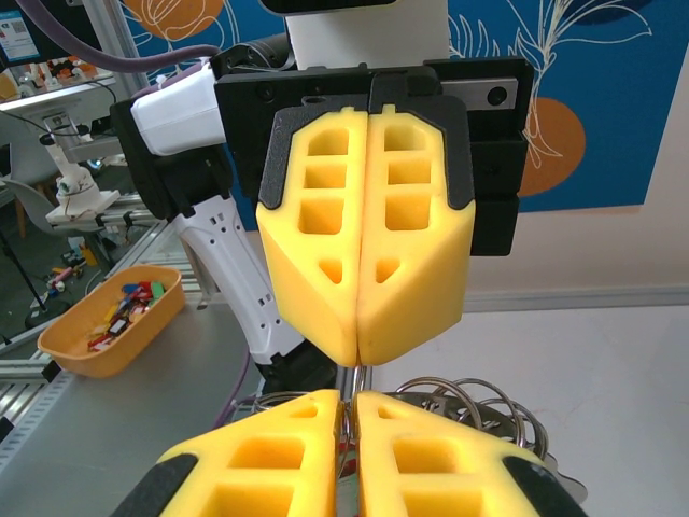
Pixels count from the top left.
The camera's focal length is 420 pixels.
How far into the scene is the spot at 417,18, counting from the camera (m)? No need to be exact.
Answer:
0.15 m
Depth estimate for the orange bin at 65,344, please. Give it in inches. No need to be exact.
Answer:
29 in
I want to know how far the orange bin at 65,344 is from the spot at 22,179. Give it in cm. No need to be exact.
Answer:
252 cm
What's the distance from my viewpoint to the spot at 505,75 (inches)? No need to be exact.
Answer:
5 in
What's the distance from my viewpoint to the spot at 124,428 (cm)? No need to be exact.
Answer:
61 cm
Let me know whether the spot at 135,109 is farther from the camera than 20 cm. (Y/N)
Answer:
Y
